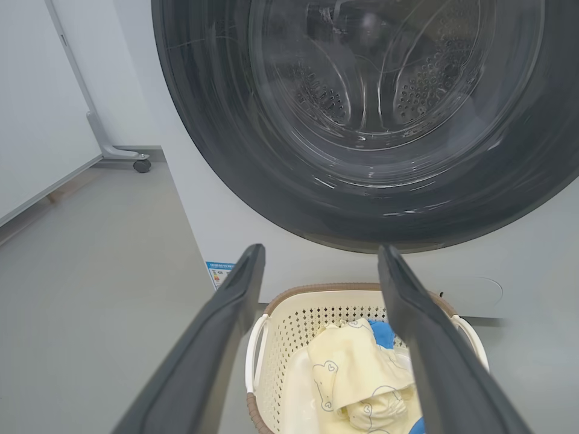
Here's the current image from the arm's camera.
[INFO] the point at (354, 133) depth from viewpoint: 0.395 m
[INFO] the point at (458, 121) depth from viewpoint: 0.340 m
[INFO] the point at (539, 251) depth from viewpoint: 0.396 m
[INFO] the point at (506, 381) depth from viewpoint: 0.442 m
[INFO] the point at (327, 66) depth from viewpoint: 0.351 m
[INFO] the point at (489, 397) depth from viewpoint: 0.051 m
